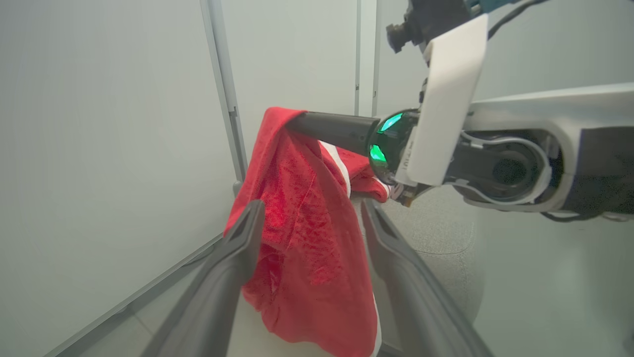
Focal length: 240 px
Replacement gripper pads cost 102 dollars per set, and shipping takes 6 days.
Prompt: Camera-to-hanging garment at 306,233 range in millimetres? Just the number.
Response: 190

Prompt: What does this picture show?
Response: A robot arm holds up a piece of red cloth in front of pale walls or panels, with the dark fingers of another gripper in the foreground.

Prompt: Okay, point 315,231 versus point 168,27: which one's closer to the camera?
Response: point 315,231

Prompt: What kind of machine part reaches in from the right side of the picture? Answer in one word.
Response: Arm

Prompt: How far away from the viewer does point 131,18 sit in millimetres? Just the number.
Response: 533

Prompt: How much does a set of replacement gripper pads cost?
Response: 102 dollars

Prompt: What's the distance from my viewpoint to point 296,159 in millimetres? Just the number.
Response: 185

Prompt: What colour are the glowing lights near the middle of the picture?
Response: Green

